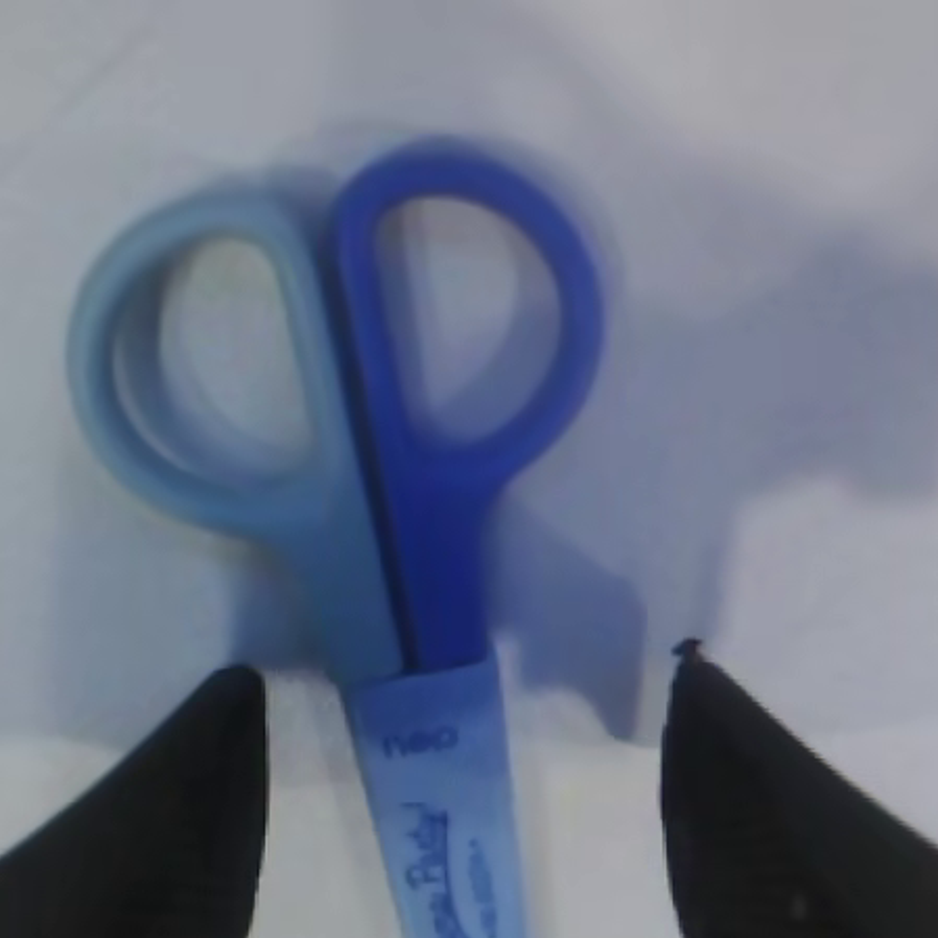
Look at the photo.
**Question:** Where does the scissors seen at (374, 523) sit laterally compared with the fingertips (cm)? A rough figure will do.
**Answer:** 1 centimeter left.

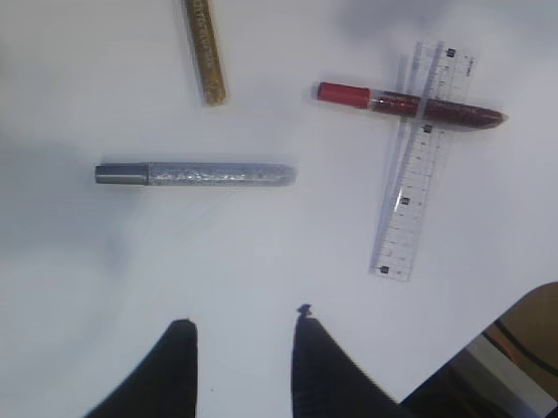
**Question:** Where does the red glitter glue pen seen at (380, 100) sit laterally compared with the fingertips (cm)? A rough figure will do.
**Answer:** 9 centimeters right.

